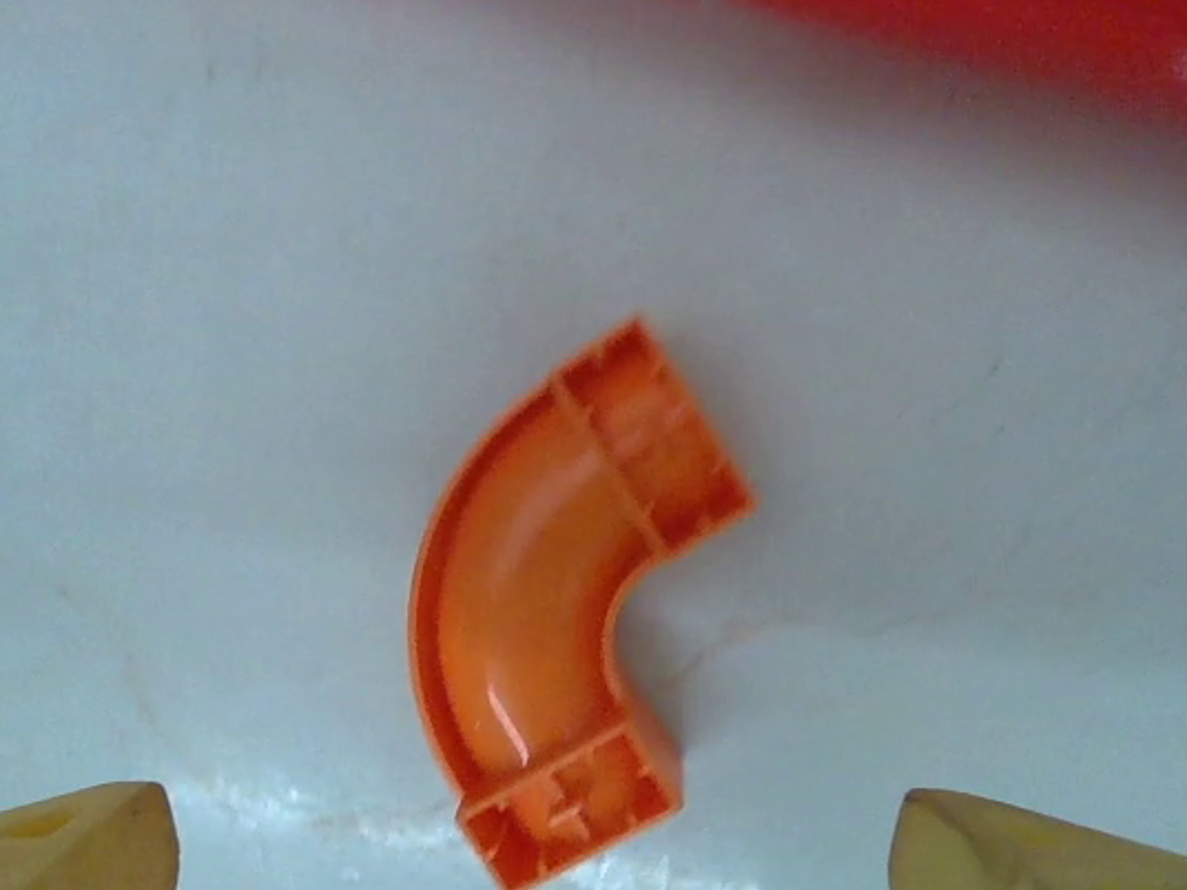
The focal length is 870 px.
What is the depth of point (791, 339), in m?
0.13
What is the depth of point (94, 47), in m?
0.14
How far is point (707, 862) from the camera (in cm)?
14.4
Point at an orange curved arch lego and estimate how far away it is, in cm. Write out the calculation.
Position in the image: (603, 474)
Opposite edges: (500, 884), (638, 321)
Size in pixels = √((638 - 500)² + (884 - 321)²) = 580 px
True size ≈ 8.5 cm
Depth = focal length × true size / size in pixels = 870 × 8.5 / 580 = 12.8 cm
